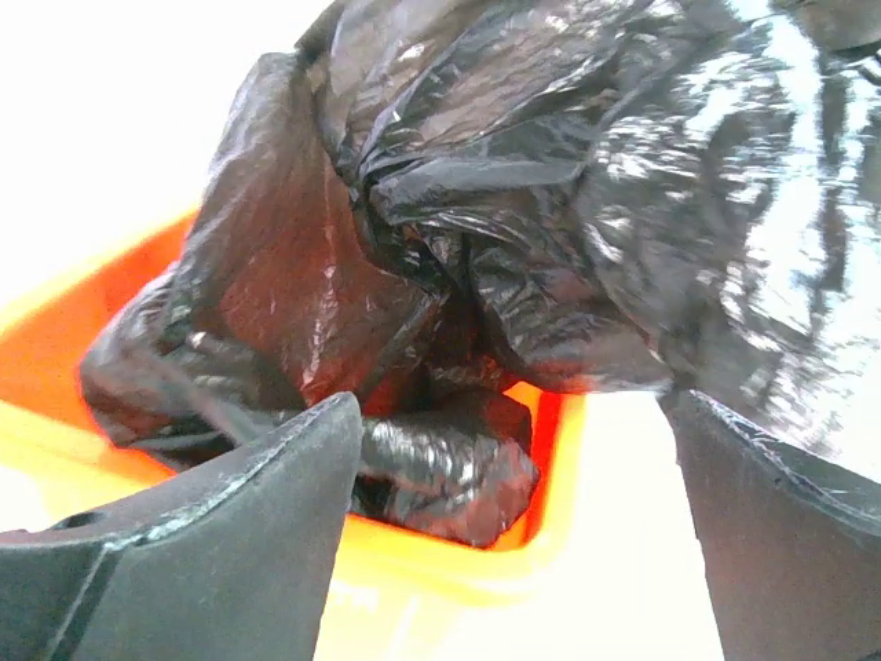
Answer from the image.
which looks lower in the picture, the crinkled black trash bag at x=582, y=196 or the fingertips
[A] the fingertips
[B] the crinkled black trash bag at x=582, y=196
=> A
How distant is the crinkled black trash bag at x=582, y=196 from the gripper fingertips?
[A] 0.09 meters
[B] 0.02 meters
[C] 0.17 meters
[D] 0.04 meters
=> A
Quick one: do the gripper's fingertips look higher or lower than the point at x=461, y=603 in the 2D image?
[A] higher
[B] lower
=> A
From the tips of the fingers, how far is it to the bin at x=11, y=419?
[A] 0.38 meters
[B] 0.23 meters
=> B
